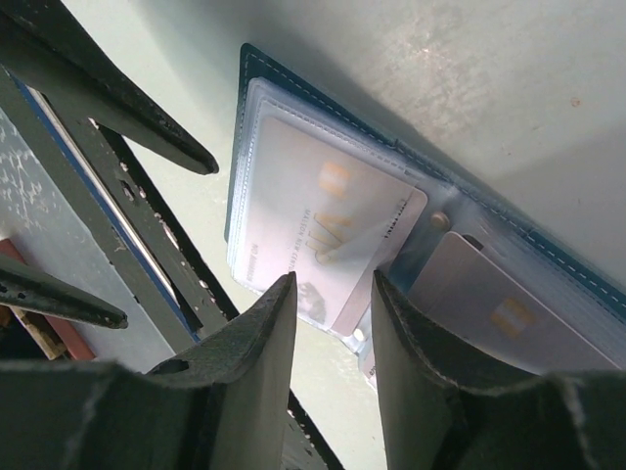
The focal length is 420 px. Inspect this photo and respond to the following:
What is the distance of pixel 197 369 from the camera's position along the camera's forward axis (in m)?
0.072

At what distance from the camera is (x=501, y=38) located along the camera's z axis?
0.294 ft

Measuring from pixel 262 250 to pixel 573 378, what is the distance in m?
0.140

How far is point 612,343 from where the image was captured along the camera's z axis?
9.4 centimetres

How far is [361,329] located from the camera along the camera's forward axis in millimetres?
170

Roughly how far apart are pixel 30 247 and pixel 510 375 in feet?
1.931

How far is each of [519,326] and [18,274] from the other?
0.424 feet

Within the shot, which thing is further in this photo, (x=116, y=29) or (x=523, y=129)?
(x=116, y=29)

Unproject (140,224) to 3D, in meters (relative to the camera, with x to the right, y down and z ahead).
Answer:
(-0.108, -0.006, 0.272)

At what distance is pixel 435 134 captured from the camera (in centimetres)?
11.2

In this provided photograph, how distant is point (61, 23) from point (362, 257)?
0.106 meters

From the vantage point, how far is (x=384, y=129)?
0.397 feet

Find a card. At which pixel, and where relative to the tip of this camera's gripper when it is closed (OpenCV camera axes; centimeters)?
(310,215), offset (-0.8, -2.3, -0.7)

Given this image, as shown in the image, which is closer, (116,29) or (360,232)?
(360,232)

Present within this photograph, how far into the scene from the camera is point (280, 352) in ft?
0.334

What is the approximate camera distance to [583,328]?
0.315 ft

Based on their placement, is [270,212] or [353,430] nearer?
[270,212]

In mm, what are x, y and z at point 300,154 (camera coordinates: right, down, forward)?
(-4, -24, 128)
